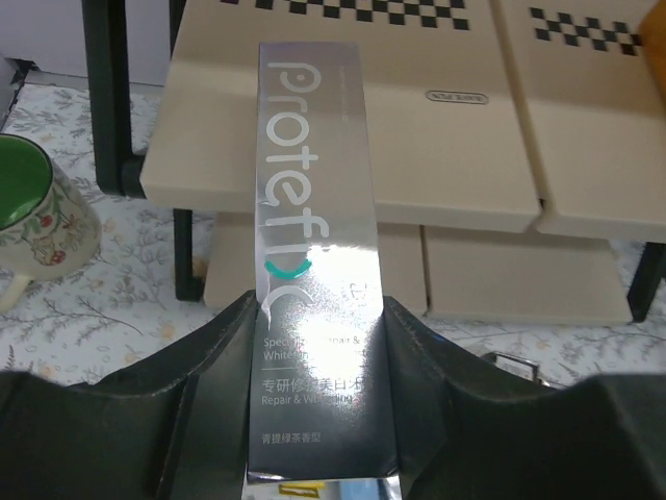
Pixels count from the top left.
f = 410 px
The spot at [475, 97] and the spot at [33, 147]: distance? (Unit: centimeters) A rough figure will do. -> 37 cm.
The spot at [336, 98] and the spot at [590, 65]: distance? (Unit: centimeters) A rough figure will do. -> 25 cm.
The spot at [640, 363] and the spot at [139, 321]: distance? (Unit: centimeters) A rough figure will do. -> 55 cm.
How much more distant from the viewpoint is the spot at [139, 321] than the spot at [475, 97]? (Unit: centimeters) A rough figure will do. -> 14 cm.
Which is nearer in depth, the spot at [588, 232] or the spot at [590, 65]? -> The spot at [588, 232].
From where the camera sits, does the spot at [336, 98] lie nearer than the spot at [640, 363]? -> Yep.
Camera distance of the spot at [33, 147]? (Unit: centimeters) A rough figure will do. -> 36 cm.
